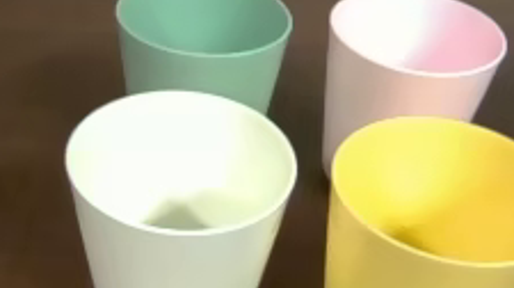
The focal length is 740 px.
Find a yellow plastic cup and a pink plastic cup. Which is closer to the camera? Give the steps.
Yellow plastic cup: at (451, 204), depth ≈ 28.7 cm
Pink plastic cup: at (416, 44), depth ≈ 36.0 cm
Compare the depths: 28.7 < 36.0
Closer to the camera: yellow plastic cup
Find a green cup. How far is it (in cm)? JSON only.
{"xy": [202, 24], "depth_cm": 36.6}
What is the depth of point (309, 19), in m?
0.51
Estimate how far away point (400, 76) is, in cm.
30.6
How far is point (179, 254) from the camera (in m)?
0.23
